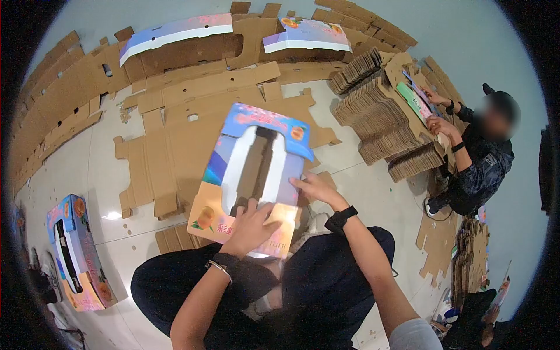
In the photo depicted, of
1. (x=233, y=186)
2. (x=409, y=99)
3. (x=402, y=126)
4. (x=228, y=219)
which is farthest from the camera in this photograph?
(x=409, y=99)

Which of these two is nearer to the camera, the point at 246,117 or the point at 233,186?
the point at 233,186

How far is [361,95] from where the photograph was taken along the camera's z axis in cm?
61.4

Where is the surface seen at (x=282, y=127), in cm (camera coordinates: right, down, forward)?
(0.3, -12.6, 51.2)

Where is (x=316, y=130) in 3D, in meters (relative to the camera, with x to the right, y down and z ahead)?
(0.142, -0.160, 0.684)

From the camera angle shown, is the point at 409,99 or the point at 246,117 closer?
the point at 246,117

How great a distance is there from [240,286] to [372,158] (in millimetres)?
674

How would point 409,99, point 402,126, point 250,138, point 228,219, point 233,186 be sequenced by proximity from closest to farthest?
point 228,219 → point 233,186 → point 250,138 → point 402,126 → point 409,99

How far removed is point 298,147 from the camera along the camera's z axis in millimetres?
497

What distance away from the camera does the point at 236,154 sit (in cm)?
46.0

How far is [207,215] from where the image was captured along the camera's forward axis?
1.235ft

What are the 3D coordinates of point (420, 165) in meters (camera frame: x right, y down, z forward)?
(0.616, -0.023, 0.614)

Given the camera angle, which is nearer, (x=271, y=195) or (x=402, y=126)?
(x=271, y=195)

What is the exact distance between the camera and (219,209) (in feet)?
1.265

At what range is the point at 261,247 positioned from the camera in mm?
391

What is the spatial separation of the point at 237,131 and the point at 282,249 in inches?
13.04

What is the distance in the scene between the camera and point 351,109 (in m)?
0.685

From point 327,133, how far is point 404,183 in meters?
0.504

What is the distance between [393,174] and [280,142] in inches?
23.49

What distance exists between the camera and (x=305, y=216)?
56.7cm

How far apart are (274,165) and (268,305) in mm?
381

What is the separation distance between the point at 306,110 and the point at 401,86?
47.9 centimetres

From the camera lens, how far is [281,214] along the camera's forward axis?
1.358 feet
